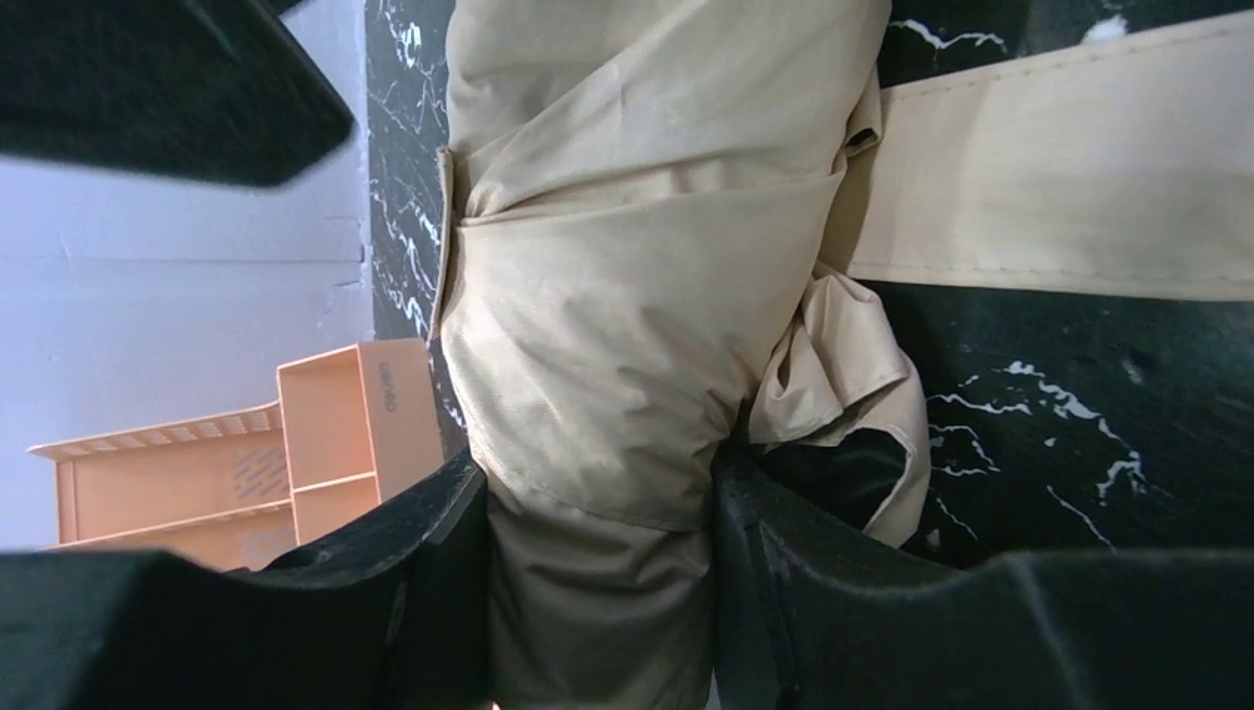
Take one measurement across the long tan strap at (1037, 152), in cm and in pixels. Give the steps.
Real span ≈ 3.0 cm
Opposite edges: (1037, 56), (1037, 289)
Apparent span = 289 − 56 = 233 px
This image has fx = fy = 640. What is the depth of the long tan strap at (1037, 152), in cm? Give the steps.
Distance from the camera = focal length × real span ÷ apparent span = 640 × 3.0 ÷ 233 = 8.2 cm
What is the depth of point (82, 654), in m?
0.032
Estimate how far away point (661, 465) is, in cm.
10.1
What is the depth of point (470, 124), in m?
0.098
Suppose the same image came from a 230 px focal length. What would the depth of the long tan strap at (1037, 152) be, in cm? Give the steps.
Distance from the camera = focal length × real span ÷ apparent span = 230 × 3.0 ÷ 233 = 3.0 cm
